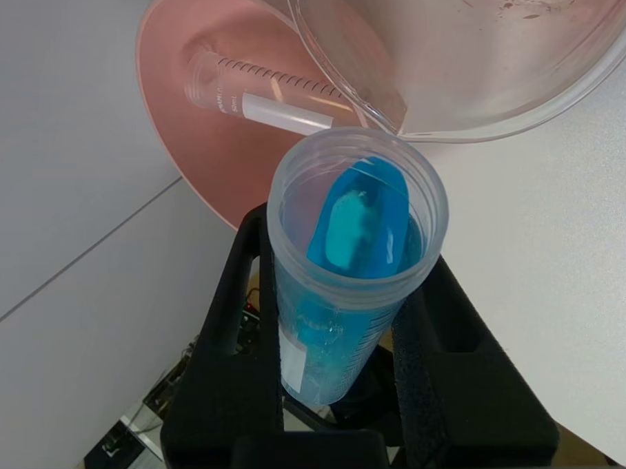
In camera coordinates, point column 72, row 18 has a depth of 10 inches.
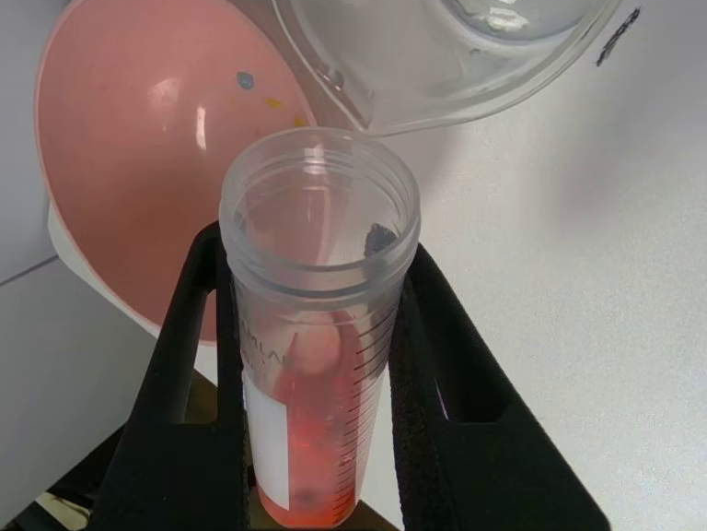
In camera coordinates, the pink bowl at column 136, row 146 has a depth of 11 inches.
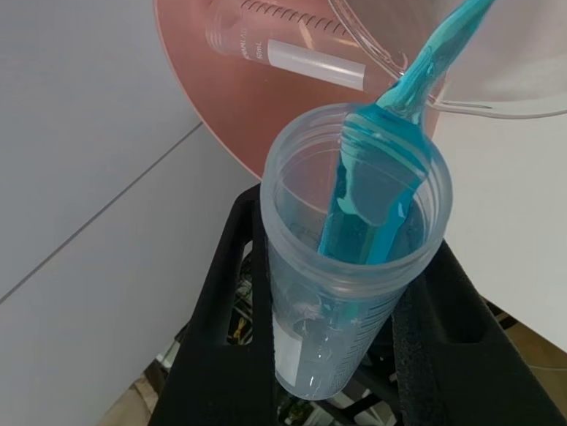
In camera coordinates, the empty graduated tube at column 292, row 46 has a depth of 9 inches.
